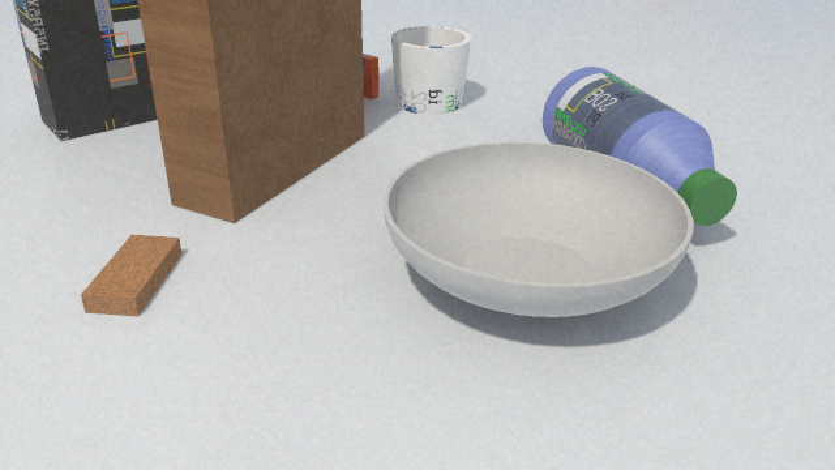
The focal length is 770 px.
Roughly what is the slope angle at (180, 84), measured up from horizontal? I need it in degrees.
Roughly 90 deg

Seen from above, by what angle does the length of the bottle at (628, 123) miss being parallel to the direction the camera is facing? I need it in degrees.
Roughly 19 deg

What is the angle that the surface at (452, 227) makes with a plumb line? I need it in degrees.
Roughly 59 deg

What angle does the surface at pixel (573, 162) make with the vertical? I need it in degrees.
Roughly 15 deg

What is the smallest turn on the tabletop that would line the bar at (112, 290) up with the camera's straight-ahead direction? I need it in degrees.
Roughly 5 deg

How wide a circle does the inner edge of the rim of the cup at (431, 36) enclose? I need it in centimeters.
Roughly 5.5cm

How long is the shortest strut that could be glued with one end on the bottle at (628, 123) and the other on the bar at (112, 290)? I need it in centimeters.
Roughly 25.5cm

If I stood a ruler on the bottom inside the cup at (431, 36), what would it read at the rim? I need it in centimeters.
Roughly 5.2cm

